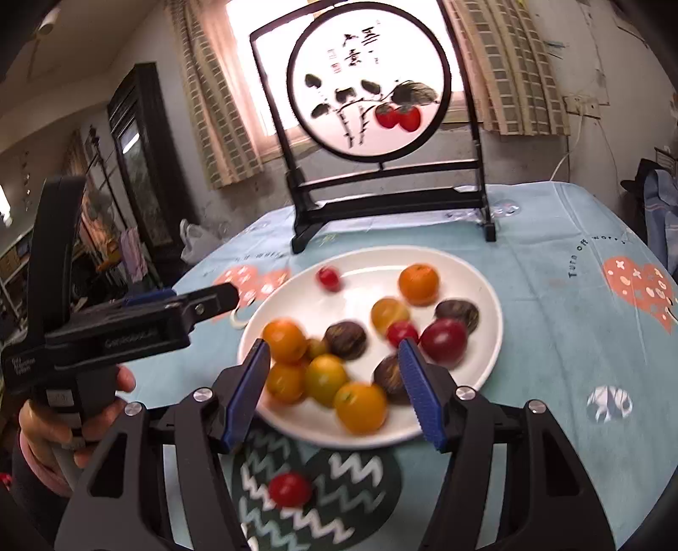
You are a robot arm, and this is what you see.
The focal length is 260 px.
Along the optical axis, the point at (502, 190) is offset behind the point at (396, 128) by 10 cm.
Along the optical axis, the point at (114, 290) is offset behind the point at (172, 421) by 256 cm.
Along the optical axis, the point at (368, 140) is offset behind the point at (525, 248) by 11 cm.
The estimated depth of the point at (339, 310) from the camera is 30 cm.
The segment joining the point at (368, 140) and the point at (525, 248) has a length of 30 cm.
